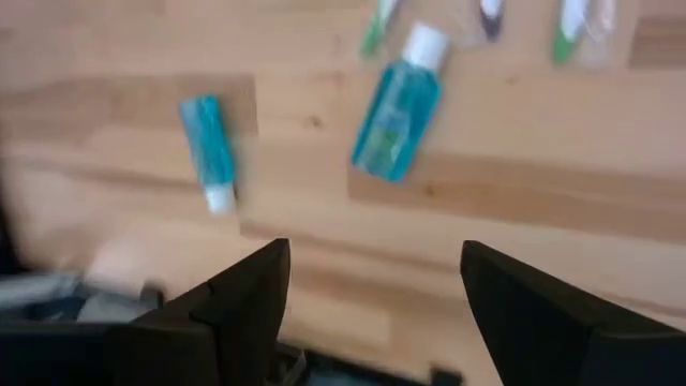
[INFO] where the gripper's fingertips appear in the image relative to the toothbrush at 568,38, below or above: below
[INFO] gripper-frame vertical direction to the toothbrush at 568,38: up
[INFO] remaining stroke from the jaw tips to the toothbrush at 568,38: 9.7 centimetres
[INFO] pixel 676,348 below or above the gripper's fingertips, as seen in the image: below
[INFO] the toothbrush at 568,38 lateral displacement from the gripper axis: right: 10.3 centimetres
